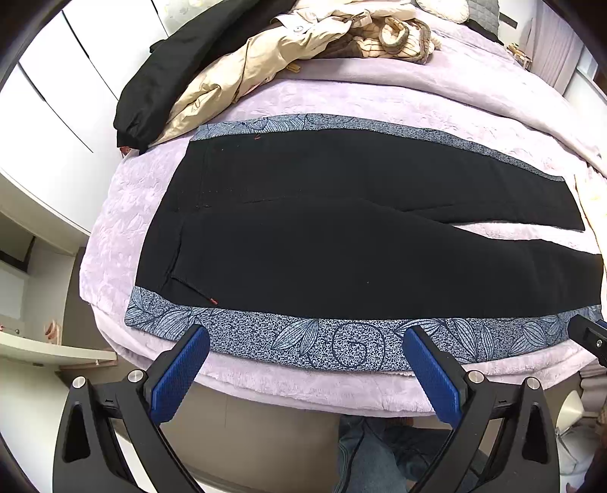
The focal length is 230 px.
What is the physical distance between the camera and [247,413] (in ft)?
2.415

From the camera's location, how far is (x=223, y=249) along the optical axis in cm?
26.1

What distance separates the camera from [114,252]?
0.977ft

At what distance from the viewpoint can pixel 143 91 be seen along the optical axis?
13.25 inches

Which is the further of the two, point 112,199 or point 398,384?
point 112,199

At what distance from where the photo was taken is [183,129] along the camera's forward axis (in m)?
0.380

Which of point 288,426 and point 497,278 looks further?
point 288,426

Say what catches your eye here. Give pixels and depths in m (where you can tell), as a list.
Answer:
- pants [341,235]: 0.242 m
- beige jacket [242,76]: 0.349 m
- pale lilac plush blanket [341,99]: 0.357 m
- black garment [151,87]: 0.338 m
- blue-grey leaf-print band [341,345]
- cream striped knit [394,38]

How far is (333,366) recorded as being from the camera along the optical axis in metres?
0.198

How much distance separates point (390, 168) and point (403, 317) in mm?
194

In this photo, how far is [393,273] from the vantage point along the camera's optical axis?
220 millimetres

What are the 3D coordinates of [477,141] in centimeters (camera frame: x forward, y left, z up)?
(29.2, -30.7, 20.7)

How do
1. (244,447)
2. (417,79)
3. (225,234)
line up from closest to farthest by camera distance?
(225,234) → (417,79) → (244,447)

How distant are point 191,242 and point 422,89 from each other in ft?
1.696

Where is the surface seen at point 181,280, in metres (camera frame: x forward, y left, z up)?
(0.253, 0.148, -0.026)

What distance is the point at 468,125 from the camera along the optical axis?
30.6cm

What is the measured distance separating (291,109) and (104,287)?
1.440 feet

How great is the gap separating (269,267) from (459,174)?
29.6 cm
